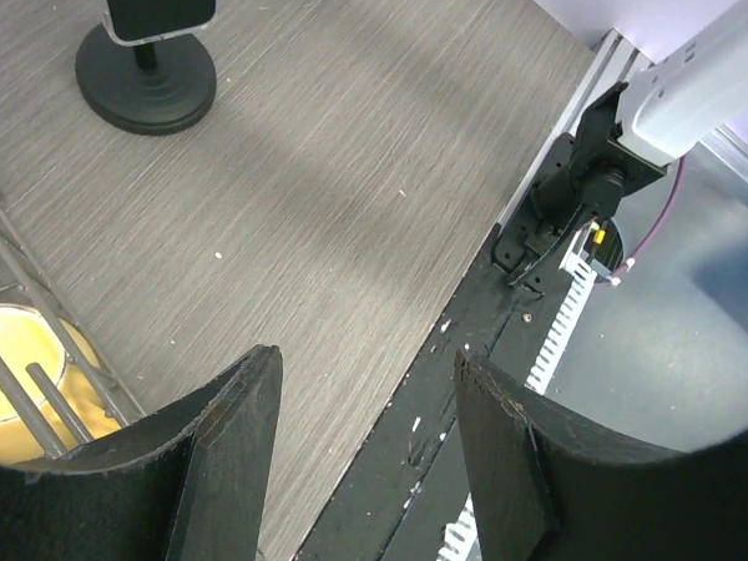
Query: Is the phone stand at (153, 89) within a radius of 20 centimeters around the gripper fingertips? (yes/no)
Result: No
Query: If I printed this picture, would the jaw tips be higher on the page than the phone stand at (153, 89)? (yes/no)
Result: No
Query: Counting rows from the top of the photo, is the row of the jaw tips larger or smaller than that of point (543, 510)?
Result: Smaller
